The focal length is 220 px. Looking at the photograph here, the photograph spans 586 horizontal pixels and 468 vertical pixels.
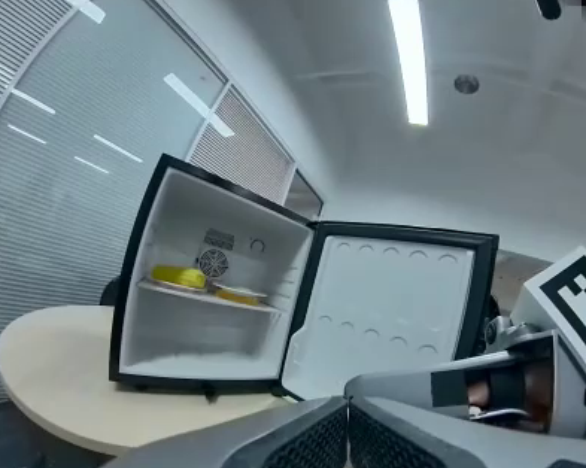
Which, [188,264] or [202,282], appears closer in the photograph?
[202,282]

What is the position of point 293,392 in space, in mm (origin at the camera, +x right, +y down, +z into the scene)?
(-13, 338, 412)

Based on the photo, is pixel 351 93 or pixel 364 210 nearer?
pixel 351 93

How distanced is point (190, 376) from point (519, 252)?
3.125 m

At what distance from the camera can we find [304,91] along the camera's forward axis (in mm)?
2478

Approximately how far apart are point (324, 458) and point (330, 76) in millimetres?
3134

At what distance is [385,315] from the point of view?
397 millimetres

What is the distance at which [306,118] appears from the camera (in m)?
2.605

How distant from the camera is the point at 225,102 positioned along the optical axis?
1735 mm

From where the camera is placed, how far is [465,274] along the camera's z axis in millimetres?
320

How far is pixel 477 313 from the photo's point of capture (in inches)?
10.86

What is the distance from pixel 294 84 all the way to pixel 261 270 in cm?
236.0

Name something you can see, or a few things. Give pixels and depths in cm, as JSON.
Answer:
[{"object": "corn", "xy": [178, 276], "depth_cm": 51.0}]

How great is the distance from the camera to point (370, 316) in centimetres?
41.6

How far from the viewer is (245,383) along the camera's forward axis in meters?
0.479

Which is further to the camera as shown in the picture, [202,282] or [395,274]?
[202,282]

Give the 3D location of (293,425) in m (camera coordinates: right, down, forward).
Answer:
(-0.003, 0.071, 0.066)

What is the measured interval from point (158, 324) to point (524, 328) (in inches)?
28.68
